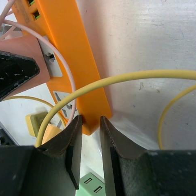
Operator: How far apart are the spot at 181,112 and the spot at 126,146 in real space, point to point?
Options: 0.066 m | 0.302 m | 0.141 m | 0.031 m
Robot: 0.066 m
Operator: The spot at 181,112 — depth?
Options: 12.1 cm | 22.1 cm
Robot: 12.1 cm
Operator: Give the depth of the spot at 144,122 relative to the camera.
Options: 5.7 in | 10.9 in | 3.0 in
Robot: 5.7 in
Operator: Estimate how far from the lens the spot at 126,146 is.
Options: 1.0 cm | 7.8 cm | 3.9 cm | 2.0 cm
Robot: 7.8 cm
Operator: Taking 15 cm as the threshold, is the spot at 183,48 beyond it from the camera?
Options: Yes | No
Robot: No
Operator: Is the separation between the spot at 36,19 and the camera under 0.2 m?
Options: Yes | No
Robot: Yes
